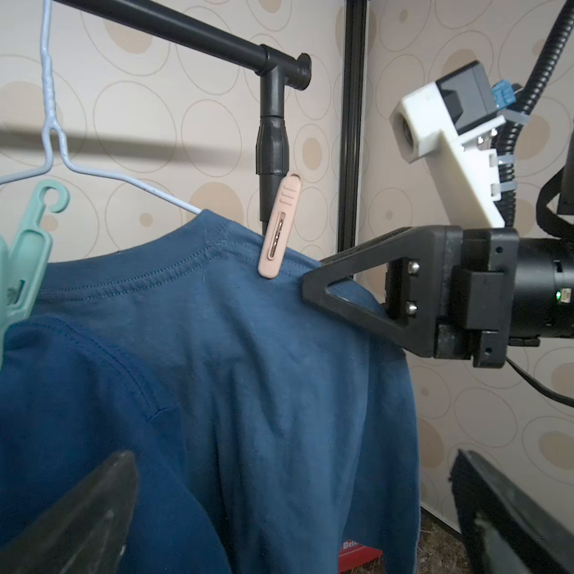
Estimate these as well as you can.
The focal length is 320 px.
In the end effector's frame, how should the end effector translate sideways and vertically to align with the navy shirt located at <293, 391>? left: 0.1 cm, down: 6.1 cm
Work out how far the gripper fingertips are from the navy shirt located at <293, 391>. 11.1 cm
